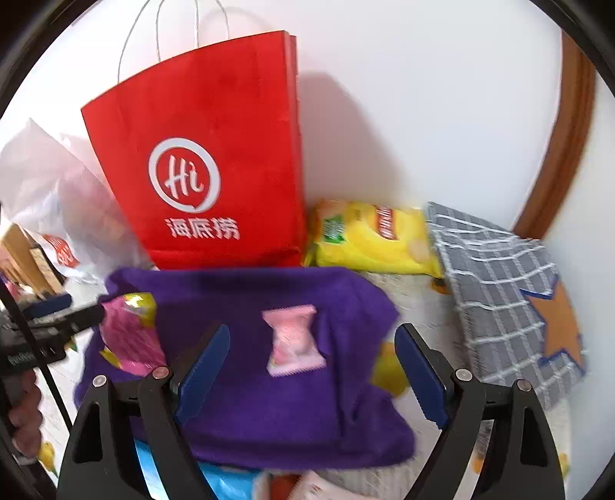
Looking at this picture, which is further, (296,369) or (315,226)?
(315,226)

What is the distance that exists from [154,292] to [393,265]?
0.326 meters

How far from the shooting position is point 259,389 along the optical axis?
0.678 feet

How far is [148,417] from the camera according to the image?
0.147ft

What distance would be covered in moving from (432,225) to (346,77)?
0.224m

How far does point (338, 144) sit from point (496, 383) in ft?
1.141

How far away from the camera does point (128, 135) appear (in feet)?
0.501

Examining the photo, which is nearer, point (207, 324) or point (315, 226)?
point (207, 324)

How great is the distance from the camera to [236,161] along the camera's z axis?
7.23 inches

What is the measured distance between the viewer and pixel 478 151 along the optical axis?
0.912 feet

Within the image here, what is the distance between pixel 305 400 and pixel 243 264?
0.558 ft

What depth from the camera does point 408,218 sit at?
1.053 feet

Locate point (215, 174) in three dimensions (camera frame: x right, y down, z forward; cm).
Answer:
(-8.8, -7.9, 19.3)

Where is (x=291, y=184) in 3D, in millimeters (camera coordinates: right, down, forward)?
(-18, -67, 200)

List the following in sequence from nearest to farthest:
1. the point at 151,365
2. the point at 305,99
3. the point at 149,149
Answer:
the point at 149,149
the point at 151,365
the point at 305,99

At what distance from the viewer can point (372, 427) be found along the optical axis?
0.157 meters

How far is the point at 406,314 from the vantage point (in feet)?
0.865

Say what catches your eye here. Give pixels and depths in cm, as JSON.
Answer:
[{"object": "small pink candy", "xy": [293, 340], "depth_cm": 22.7}, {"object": "yellow chip bag", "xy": [368, 242], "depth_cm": 29.2}, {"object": "grey checked cloth", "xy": [499, 284], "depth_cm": 26.6}, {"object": "red paper bag", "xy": [215, 173], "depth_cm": 19.3}]
